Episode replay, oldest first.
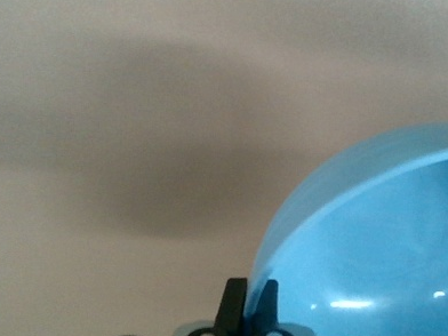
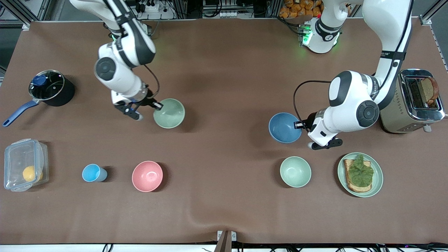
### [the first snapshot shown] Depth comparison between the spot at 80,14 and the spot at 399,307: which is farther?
spot at 80,14

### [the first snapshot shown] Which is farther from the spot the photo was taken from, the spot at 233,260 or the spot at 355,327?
spot at 233,260

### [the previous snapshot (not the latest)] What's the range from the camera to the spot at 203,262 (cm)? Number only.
33.9

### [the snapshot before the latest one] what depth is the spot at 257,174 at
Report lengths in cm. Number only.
30.9

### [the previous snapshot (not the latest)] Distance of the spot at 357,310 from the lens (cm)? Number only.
19.5

